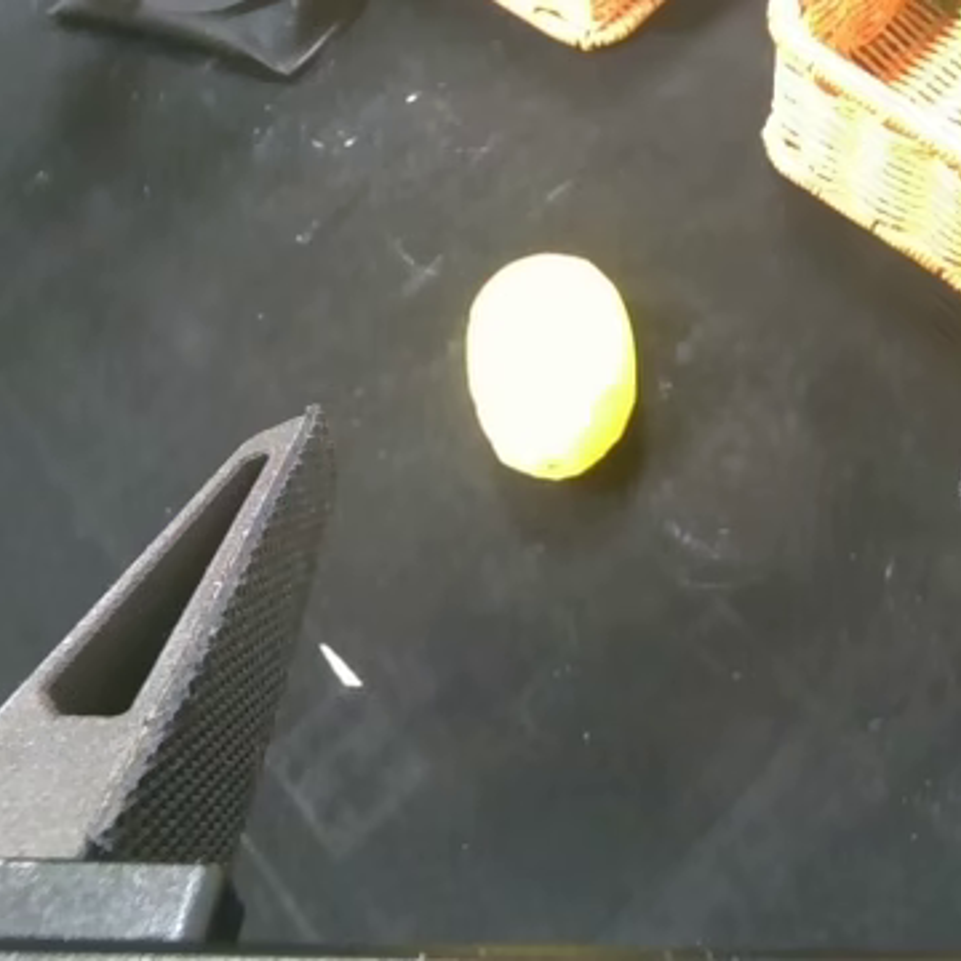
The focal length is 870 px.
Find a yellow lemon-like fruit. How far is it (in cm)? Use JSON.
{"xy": [551, 351], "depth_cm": 30.1}
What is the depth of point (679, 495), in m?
0.32
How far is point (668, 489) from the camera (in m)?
0.33
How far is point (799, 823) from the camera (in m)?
0.28
